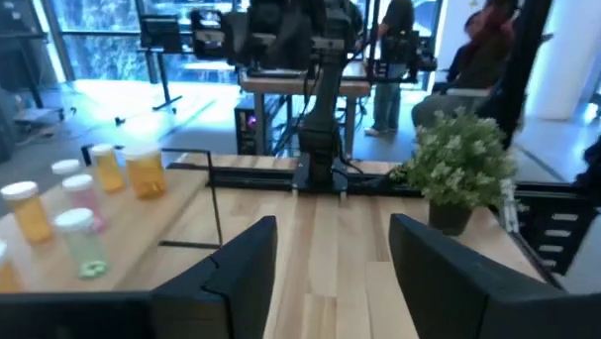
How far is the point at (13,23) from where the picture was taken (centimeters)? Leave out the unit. 347.7
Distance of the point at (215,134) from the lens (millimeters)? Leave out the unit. 3261
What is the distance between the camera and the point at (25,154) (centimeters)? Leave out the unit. 296.7
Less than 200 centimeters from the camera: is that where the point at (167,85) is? no
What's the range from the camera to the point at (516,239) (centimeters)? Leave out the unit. 58.1
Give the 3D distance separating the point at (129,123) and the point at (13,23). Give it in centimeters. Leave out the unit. 157.7
